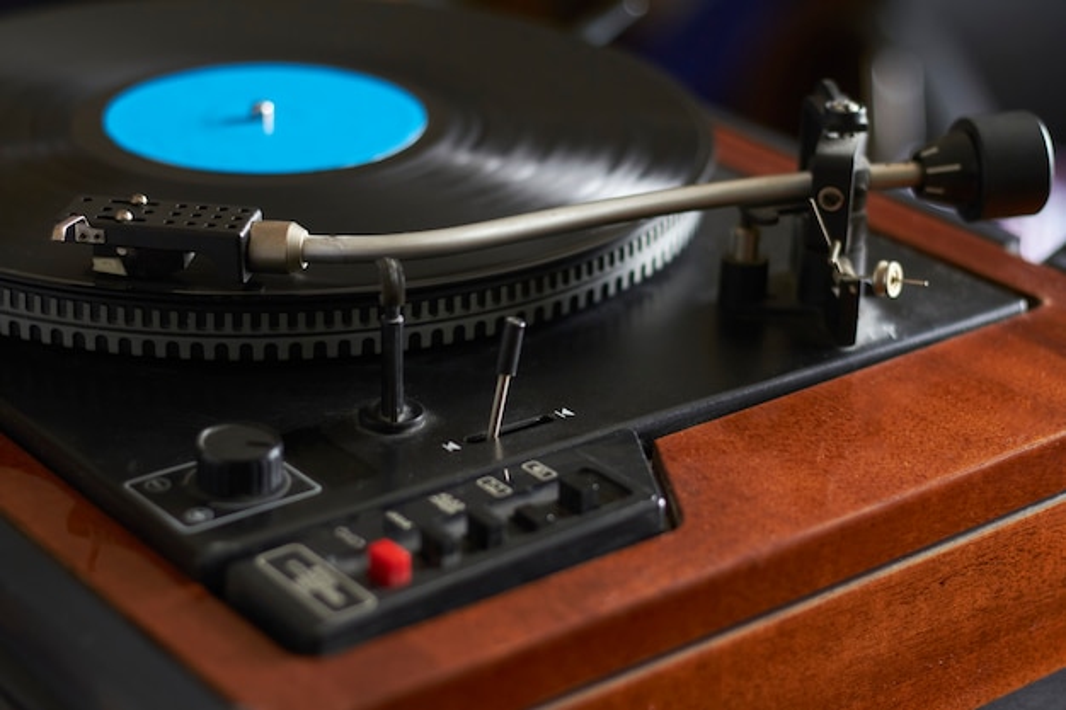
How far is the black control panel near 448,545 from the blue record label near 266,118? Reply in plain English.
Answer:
They're about 24.5cm apart.
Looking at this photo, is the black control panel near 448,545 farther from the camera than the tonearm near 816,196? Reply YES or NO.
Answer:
NO
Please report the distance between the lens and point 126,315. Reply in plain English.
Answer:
The depth is 70.7cm.
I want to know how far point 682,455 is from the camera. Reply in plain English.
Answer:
Depth: 69.2cm.
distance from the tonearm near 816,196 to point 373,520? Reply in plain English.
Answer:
roughly 17.8cm
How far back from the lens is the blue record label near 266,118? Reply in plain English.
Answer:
Approximately 82.5cm.
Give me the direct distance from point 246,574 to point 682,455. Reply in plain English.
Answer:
Just about 13.4cm.
